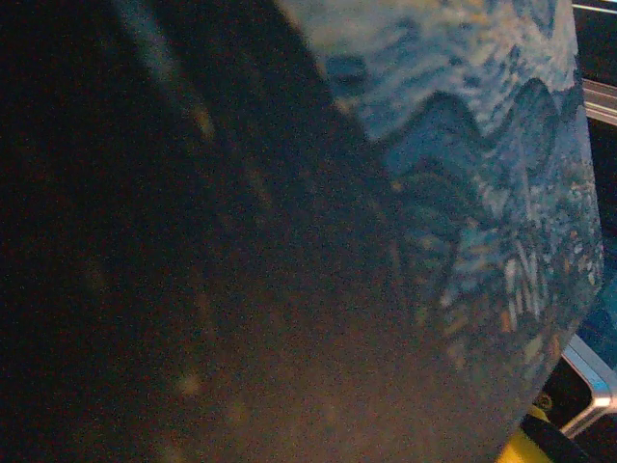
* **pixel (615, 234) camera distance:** 23 inches
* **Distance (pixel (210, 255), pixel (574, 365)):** 6 inches
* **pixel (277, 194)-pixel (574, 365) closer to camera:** pixel (277, 194)
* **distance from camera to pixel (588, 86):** 23 inches
